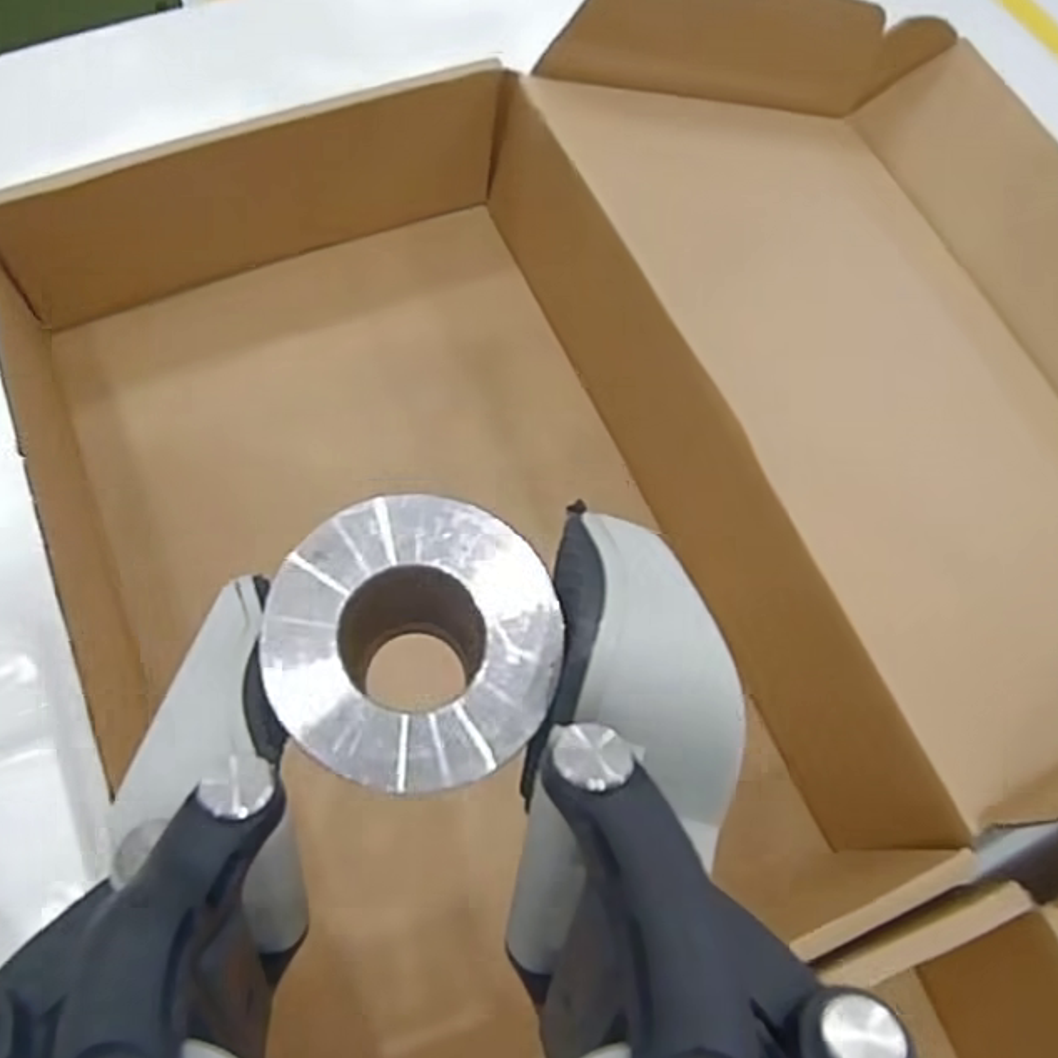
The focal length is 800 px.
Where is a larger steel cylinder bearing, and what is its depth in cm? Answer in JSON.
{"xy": [324, 593], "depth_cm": 11.0}
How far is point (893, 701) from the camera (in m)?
0.22
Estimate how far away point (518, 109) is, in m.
0.31
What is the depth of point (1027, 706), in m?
0.23
